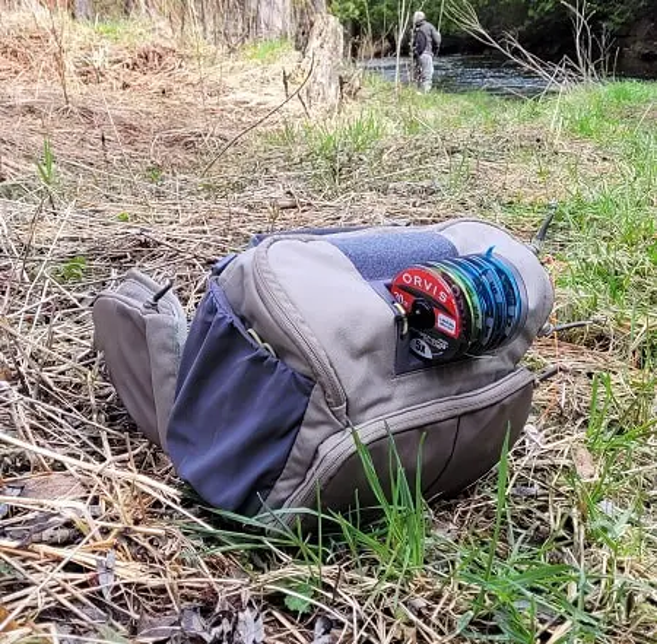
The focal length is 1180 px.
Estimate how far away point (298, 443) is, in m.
1.00
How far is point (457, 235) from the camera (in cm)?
118.0
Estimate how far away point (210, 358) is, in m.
1.05
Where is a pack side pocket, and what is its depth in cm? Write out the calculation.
Position in the image: (438, 435)
Endpoints: (286, 503), (529, 403)
Apparent span = √((529 - 286)² + (503 - 403)²) = 263 px
Physical span ≈ 23.4 cm
Distance = focal length × physical span / apparent span = 1180 × 23.4 / 263 = 105.0 cm
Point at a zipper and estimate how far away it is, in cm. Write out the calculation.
Position in the image: (402, 425)
Endpoints: (285, 504), (527, 370)
Apparent span = √((527 - 285)² + (504 - 370)²) = 277 px
Physical span ≈ 24.0 cm
Distance = focal length × physical span / apparent span = 1180 × 24.0 / 277 = 102.2 cm
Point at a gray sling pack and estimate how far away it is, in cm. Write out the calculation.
Position in the image: (321, 368)
Endpoints: (116, 381), (523, 355)
Apparent span = √((523 - 116)² + (381 - 355)²) = 408 px
Physical span ≈ 35.8 cm
Distance = focal length × physical span / apparent span = 1180 × 35.8 / 408 = 103.5 cm
